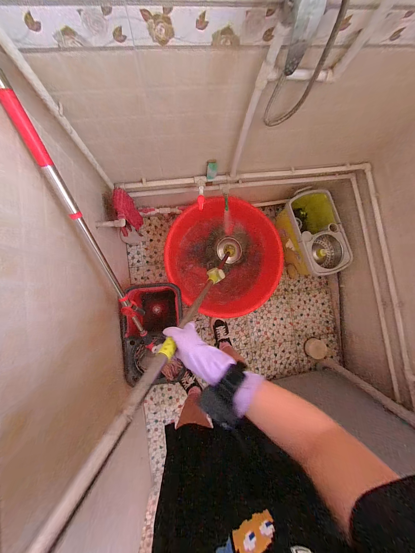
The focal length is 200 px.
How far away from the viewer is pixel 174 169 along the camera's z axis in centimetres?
81.1

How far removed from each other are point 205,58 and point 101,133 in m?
0.356

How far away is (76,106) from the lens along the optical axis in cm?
49.6

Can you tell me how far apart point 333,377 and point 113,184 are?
1.424 meters

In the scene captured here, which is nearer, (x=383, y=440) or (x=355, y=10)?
(x=355, y=10)

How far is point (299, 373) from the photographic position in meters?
1.251

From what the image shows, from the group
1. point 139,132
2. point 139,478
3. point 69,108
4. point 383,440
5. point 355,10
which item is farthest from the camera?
point 139,478

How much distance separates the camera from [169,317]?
3.619 ft

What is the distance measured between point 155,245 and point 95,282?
1.661 feet

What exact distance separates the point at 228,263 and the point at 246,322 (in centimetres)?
39.0

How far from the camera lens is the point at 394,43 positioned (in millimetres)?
457

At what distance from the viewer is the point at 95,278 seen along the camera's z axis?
2.427ft

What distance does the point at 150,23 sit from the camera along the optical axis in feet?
1.185

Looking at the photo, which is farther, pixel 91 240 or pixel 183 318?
pixel 183 318

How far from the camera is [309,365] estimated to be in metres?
1.269

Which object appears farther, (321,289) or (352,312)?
(321,289)

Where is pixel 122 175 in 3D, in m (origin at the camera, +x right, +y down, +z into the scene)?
(-0.333, -0.394, 0.772)

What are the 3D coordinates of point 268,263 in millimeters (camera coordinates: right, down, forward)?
(351, -74, 1130)

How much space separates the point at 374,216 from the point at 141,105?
1107mm

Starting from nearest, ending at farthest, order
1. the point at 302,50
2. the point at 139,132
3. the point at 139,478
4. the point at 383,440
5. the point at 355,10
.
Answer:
the point at 302,50 → the point at 355,10 → the point at 139,132 → the point at 383,440 → the point at 139,478

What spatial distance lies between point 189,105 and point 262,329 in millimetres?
1144

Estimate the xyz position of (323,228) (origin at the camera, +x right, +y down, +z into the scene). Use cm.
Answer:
(70.8, -29.3, 120.5)

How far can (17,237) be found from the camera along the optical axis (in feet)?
1.334
